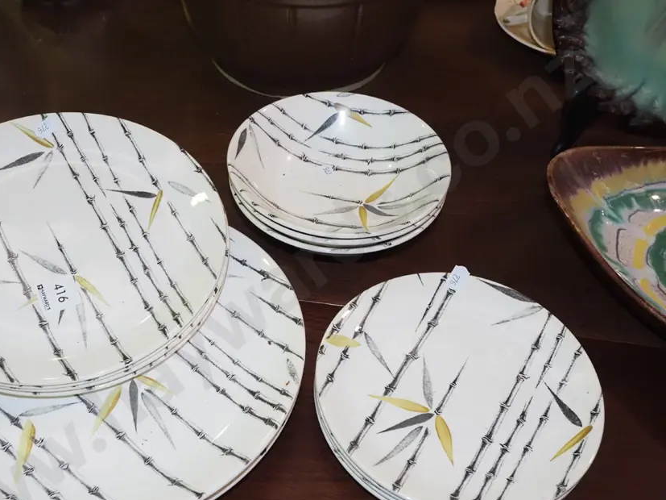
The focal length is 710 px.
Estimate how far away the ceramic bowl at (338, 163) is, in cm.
54.8
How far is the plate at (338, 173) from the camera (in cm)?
54.8
